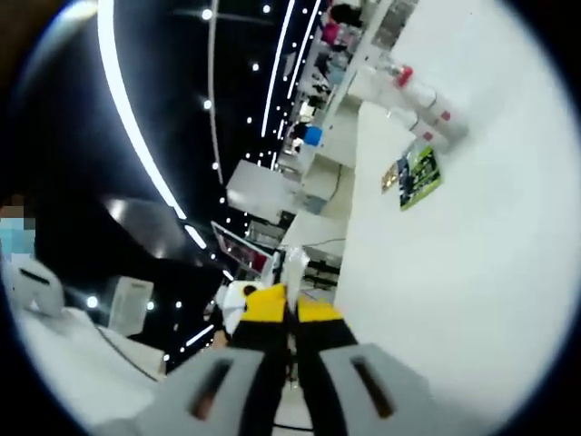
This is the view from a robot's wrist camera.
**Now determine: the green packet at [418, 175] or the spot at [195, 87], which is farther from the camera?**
spot at [195, 87]

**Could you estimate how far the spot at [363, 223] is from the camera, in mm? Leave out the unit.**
484

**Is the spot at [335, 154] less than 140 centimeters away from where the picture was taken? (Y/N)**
N

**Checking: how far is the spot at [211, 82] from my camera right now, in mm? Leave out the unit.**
2181

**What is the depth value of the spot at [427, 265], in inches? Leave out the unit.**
8.4

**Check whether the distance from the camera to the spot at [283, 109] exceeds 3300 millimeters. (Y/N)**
Y

